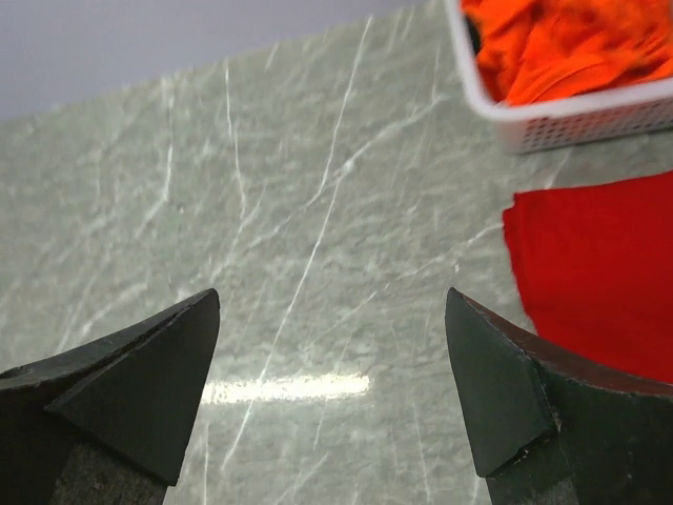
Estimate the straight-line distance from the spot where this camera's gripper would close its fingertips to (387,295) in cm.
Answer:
27.4

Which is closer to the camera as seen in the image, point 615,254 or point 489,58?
point 615,254

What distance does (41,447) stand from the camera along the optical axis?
65 mm

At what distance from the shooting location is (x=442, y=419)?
0.354 metres

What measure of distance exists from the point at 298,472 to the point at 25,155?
0.720 meters

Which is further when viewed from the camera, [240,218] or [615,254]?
[240,218]

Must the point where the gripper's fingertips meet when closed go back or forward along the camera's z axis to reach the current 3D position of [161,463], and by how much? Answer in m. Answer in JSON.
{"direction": "back", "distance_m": 0.045}

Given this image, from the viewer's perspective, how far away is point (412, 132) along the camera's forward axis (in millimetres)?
498

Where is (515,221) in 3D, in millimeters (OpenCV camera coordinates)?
(162, -28, 390)

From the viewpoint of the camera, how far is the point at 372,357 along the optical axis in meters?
0.394

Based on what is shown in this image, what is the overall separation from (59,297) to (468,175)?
54.3cm

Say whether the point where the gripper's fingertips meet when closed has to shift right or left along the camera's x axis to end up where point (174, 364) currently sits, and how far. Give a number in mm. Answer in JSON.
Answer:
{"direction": "left", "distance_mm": 41}

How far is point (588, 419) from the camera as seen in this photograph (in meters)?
0.061

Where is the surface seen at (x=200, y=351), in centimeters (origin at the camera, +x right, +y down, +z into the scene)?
(-4.6, 3.2, 13.2)

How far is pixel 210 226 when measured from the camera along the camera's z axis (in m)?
0.523

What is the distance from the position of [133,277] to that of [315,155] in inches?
11.01

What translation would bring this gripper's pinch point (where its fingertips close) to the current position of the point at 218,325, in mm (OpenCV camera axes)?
(-41, 9, 2)

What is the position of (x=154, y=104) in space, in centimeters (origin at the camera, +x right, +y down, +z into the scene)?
(-31.3, -23.8, 67.0)

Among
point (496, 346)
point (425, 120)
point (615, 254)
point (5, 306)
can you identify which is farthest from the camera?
point (5, 306)

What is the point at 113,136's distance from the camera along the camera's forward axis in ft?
2.182

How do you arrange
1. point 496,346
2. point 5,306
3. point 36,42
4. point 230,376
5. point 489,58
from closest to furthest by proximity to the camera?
point 496,346
point 489,58
point 230,376
point 5,306
point 36,42

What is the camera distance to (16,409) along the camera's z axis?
5.9 centimetres

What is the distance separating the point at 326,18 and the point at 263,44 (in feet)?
0.362

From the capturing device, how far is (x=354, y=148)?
511mm

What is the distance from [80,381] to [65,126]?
81.6 centimetres

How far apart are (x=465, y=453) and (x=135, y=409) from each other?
31.6cm

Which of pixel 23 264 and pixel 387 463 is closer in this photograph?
pixel 387 463
